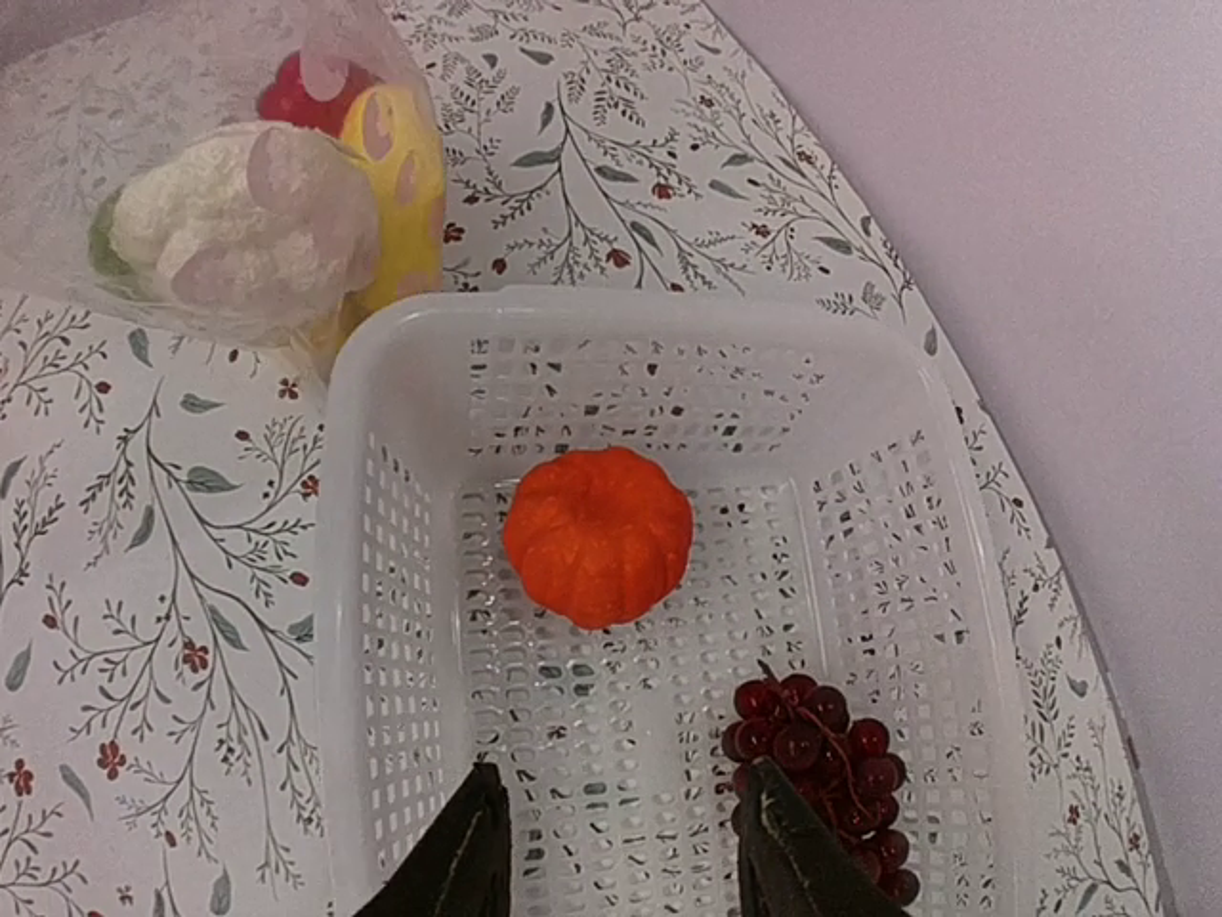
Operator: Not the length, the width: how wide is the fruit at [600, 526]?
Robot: 0.076m
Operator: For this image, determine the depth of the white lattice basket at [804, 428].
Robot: 0.323m or so.
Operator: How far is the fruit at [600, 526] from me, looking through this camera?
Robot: About 0.254m.
